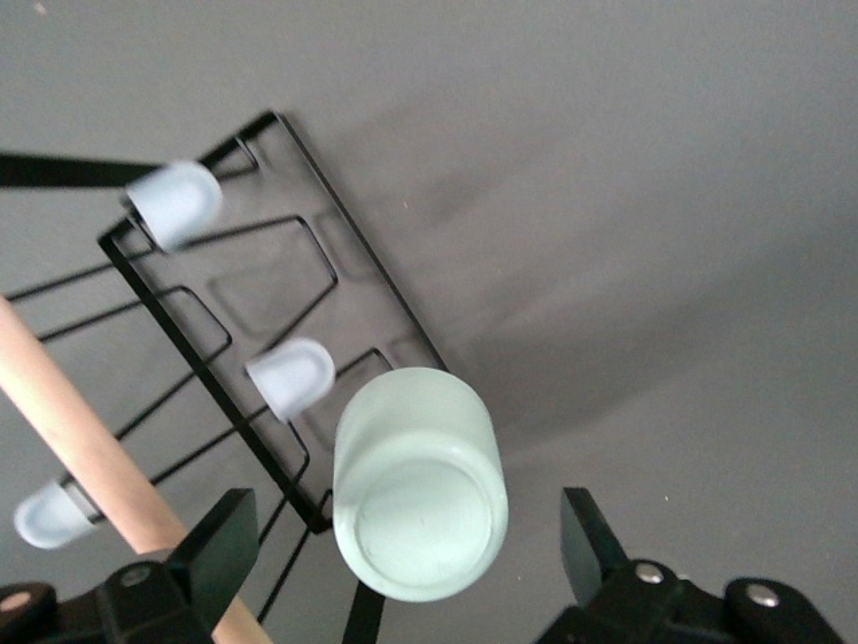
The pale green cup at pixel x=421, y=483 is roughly 5.5cm across.
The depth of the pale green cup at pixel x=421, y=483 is 15.9cm.
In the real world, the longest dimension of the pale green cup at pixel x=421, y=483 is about 8.9cm.
